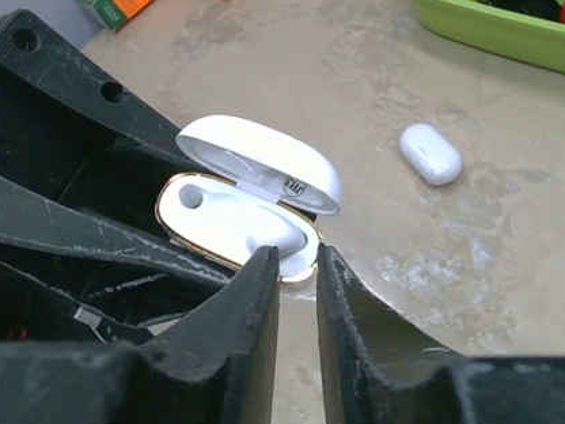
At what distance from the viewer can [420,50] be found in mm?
560

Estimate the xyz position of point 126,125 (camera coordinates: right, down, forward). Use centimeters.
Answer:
(-5.2, -2.9, 18.0)

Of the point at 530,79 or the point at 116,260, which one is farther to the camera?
the point at 530,79

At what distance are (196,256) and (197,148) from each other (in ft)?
0.107

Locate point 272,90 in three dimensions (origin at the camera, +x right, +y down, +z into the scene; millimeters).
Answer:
(-11, -135, 591)

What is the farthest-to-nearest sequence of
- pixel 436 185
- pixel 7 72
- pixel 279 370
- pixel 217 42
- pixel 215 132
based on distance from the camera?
pixel 217 42 > pixel 436 185 > pixel 279 370 > pixel 7 72 > pixel 215 132

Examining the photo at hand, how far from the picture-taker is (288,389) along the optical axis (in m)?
0.441

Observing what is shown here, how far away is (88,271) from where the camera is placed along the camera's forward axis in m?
0.196

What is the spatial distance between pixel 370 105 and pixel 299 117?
0.246 ft

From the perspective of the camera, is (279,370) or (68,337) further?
(68,337)

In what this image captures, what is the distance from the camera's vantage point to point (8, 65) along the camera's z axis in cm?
17.3

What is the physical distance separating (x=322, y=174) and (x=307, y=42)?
1.629ft

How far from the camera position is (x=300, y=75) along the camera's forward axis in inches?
23.24

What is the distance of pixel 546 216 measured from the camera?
1.461 ft

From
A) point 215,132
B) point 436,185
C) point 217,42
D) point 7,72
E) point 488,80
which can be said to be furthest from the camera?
point 217,42

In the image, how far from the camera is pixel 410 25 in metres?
0.580

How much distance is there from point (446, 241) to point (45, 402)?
45.5 centimetres

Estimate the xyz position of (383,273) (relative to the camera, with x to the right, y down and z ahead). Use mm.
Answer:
(88, 53, 463)

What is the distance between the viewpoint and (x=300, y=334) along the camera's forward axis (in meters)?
0.458

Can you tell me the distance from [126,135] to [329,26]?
0.485 meters

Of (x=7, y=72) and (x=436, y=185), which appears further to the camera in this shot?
(x=436, y=185)

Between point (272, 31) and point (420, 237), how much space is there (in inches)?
12.57

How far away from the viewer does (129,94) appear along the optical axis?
0.185 m
